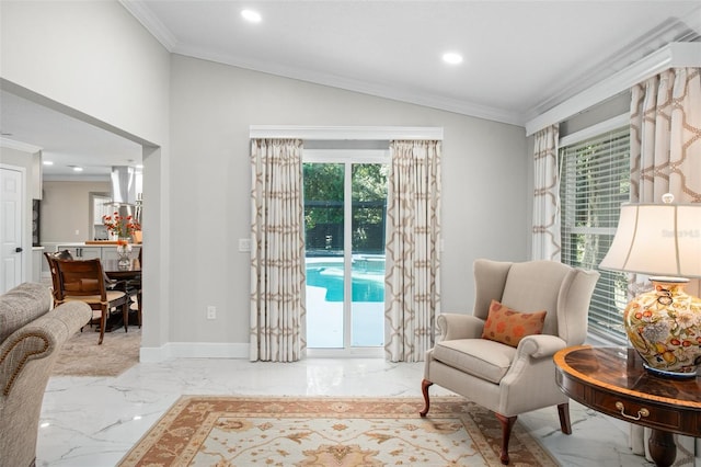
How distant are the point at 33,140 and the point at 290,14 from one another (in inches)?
211

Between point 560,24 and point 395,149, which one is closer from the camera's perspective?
point 560,24

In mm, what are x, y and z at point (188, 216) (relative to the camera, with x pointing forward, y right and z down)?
(4254, -1589, -167)

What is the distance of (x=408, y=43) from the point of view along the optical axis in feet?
10.5

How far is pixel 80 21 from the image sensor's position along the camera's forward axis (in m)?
2.74

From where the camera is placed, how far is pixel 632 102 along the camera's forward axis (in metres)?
2.66

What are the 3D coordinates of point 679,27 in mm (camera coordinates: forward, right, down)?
(2318, 1764, -1101)

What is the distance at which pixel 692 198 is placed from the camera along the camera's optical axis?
2.23 metres

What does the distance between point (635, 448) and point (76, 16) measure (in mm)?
4234

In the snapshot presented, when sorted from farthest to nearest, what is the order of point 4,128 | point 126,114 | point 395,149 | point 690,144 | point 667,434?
point 4,128 → point 395,149 → point 126,114 → point 690,144 → point 667,434

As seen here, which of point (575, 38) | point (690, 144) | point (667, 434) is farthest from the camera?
point (575, 38)

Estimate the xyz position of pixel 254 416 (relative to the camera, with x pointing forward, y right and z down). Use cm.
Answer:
(295, -65, 124)

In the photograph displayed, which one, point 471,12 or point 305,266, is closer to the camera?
point 471,12

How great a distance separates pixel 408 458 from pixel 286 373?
1.70 meters

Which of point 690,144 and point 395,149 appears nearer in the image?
point 690,144

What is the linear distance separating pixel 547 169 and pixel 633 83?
123 centimetres

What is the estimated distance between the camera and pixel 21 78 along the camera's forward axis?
7.26 ft

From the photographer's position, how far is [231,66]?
167 inches

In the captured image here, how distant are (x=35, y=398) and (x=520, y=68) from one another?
366 cm

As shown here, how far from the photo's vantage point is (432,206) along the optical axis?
4242mm

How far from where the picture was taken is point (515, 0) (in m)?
2.42

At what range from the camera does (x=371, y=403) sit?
3.18m

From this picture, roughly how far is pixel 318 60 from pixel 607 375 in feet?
10.7
